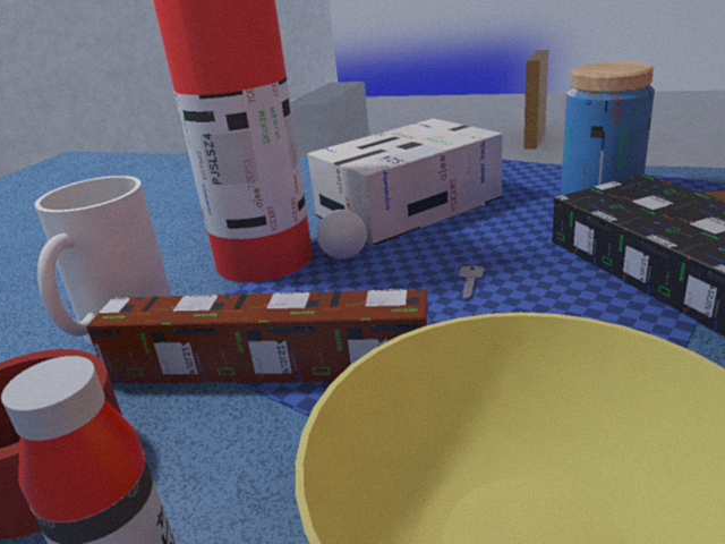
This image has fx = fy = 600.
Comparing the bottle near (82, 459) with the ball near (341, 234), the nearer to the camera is the bottle.
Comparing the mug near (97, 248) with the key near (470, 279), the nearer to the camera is the mug.
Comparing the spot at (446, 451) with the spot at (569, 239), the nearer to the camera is the spot at (446, 451).
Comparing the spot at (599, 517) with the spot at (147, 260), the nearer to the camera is the spot at (599, 517).
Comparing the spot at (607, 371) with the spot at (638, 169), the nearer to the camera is the spot at (607, 371).
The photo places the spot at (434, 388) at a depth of twelve inches.
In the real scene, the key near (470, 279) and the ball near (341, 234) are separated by four inches, point to point.
